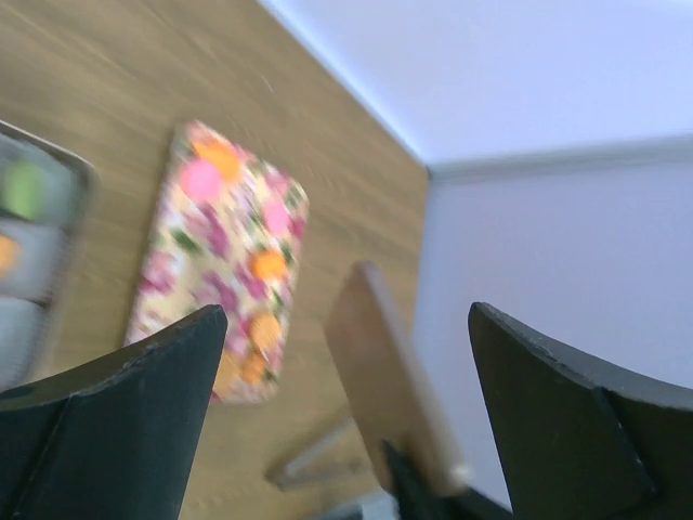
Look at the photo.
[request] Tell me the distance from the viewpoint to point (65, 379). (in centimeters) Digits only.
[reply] 8
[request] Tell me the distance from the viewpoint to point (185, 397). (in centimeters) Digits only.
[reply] 11
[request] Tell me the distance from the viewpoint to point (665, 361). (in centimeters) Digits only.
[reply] 75
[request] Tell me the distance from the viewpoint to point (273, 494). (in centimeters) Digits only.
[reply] 59
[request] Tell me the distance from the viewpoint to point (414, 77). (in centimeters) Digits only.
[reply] 71
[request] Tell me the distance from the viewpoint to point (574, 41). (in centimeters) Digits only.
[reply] 59
